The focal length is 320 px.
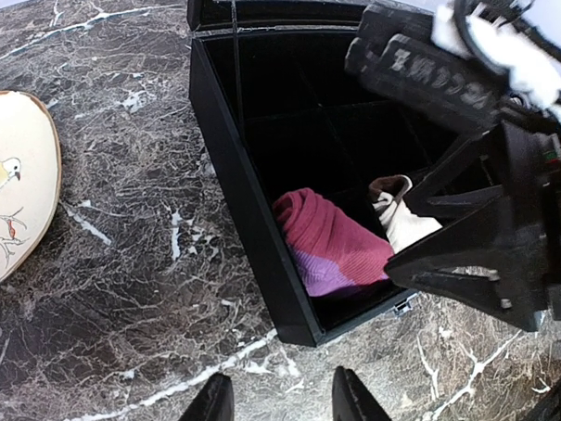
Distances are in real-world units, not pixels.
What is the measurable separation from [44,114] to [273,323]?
26.4 centimetres

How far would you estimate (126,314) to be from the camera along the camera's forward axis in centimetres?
21.0

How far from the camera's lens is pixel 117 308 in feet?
0.687

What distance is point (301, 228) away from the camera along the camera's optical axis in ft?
0.623

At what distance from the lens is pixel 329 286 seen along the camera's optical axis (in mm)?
200

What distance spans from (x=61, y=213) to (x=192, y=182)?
117mm

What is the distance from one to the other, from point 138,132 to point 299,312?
0.209m

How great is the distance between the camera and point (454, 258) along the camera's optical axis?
0.108 meters

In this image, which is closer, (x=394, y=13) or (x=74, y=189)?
(x=394, y=13)

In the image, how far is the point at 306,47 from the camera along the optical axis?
27.0cm

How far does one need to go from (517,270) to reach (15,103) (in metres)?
0.376

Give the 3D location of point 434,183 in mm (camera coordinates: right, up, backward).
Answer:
(82, 15, -155)

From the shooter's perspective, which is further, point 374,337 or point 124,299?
point 374,337

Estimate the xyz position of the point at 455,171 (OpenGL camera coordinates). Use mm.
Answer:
(89, 20, -144)

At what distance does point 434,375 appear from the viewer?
10.03 inches

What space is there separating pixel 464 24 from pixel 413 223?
6.88 inches

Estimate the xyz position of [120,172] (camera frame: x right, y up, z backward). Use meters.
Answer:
(-0.136, 0.032, -0.246)

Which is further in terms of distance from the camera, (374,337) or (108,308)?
(374,337)

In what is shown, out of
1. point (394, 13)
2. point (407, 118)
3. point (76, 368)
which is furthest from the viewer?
point (407, 118)

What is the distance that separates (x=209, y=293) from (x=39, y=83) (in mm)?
283

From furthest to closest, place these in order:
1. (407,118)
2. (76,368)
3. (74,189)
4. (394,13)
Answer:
(407,118), (74,189), (76,368), (394,13)

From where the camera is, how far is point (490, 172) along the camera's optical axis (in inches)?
11.15

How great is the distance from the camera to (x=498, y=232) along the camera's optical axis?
0.274 ft
